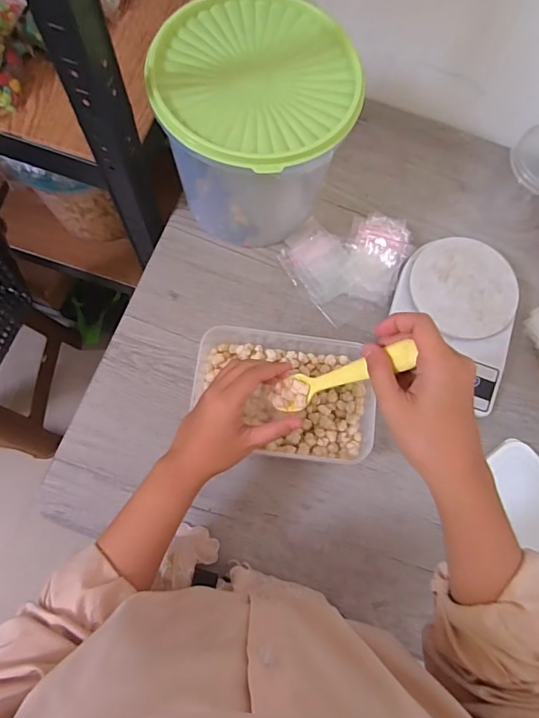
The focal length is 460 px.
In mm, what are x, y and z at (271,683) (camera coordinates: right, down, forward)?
(1, 182, 252)

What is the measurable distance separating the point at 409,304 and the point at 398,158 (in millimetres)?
236

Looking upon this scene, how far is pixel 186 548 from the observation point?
46.3cm

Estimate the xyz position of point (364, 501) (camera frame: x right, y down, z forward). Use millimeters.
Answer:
(108, 164, 519)

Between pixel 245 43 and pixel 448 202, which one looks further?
pixel 448 202

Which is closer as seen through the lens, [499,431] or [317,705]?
[317,705]

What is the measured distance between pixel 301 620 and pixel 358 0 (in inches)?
25.85

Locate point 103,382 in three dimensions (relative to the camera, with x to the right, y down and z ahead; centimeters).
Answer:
(-19.6, 2.8, 53.5)

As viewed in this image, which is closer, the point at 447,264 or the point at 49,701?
the point at 49,701

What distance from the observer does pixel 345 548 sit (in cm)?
50.5

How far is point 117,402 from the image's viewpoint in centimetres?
52.8

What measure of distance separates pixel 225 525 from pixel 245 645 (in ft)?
0.737

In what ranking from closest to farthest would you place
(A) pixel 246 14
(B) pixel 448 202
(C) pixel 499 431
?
(A) pixel 246 14 → (C) pixel 499 431 → (B) pixel 448 202

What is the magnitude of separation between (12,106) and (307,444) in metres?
0.509

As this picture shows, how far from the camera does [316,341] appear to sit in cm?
51.9

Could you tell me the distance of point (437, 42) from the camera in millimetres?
560

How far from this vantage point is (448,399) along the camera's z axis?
28.7cm

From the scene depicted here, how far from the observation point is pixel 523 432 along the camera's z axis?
555 millimetres

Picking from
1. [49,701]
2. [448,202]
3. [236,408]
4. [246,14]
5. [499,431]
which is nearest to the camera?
[49,701]

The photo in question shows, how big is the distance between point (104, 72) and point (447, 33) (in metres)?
0.410

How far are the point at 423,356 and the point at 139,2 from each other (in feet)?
1.943

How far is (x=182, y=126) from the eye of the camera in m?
0.421

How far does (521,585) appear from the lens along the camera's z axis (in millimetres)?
296
